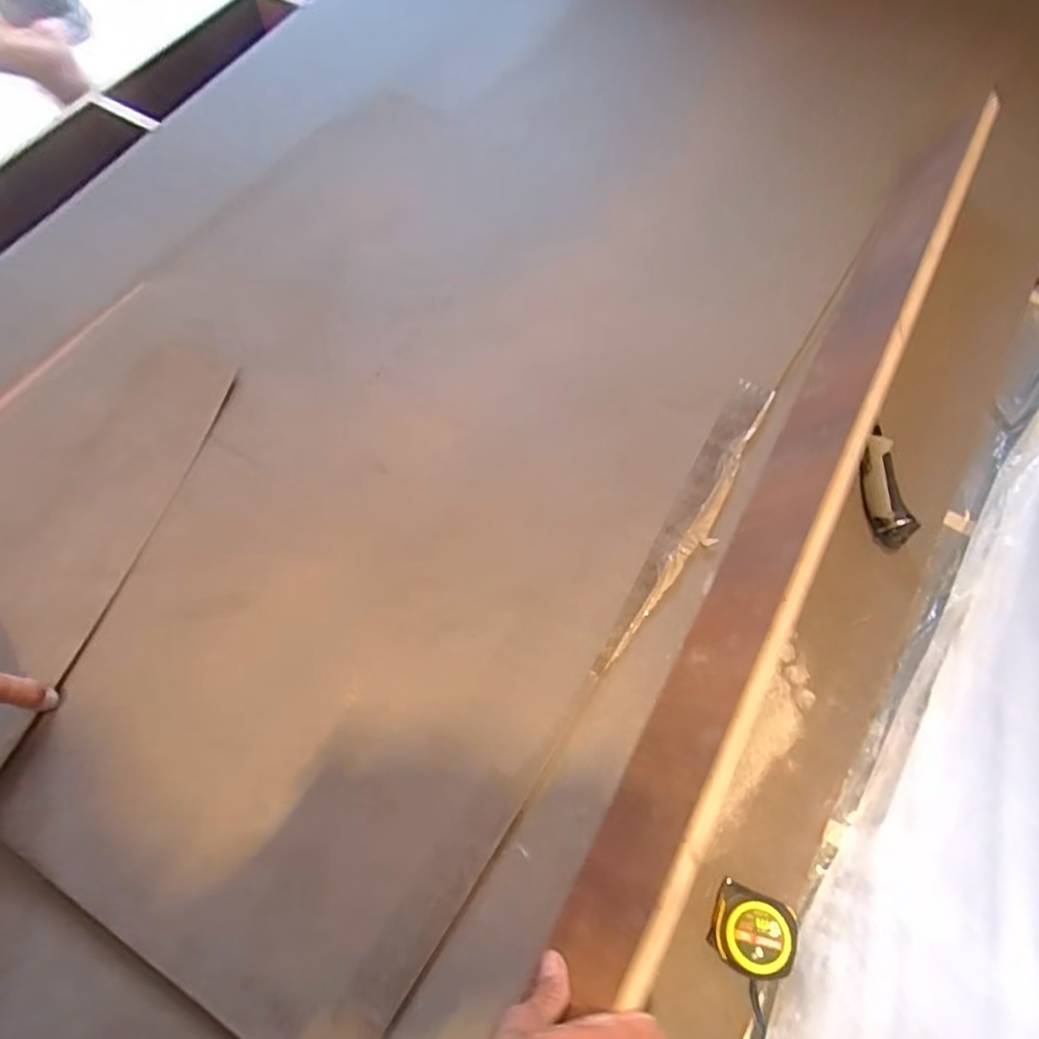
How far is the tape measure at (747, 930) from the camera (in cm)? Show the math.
Endpoints: (711, 916), (796, 954)
Real size ≈ 7.6 cm
Apparent size = √((796 − 711)² + (954 − 916)²) = 93 px
Focal length ≈ 600 px
Distance = focal length × real size / apparent size = 600 × 7.6 / 93 = 49.0 cm
